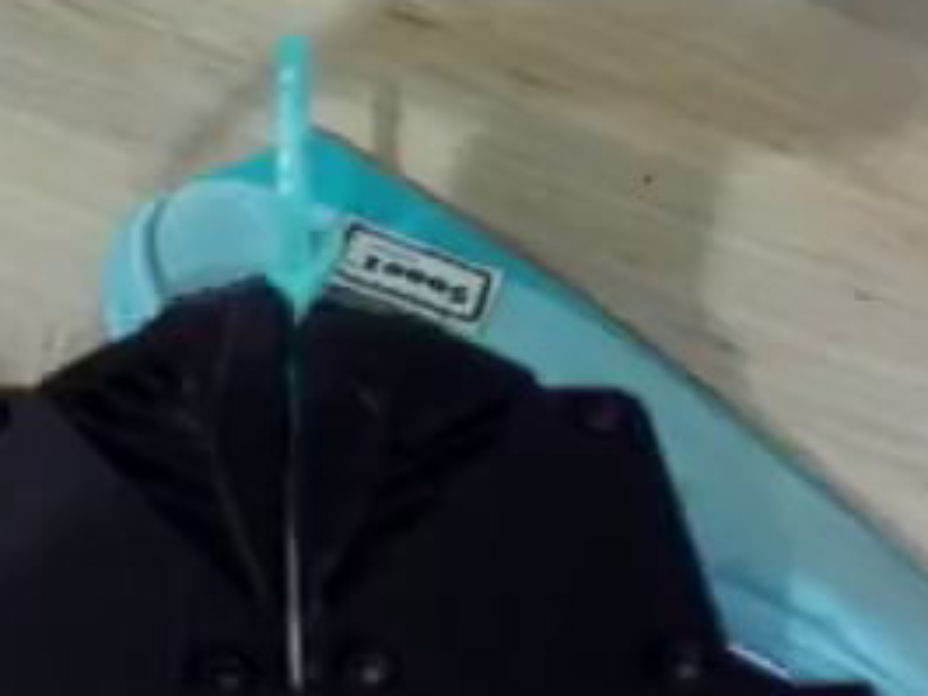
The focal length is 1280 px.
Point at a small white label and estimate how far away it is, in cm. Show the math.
Pixel: (393, 267)
Edge pixels: (343, 252), (489, 301)
Span in pixels = sqrt((489 - 343)**2 + (301 - 252)**2) = 154 px
Physical span ~ 3.1 cm
Depth = focal length * physical span / span in pixels = 1280 * 3.1 / 154 = 25.8 cm
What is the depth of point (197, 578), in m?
0.143
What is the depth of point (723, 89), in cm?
29.4
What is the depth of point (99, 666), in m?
0.131
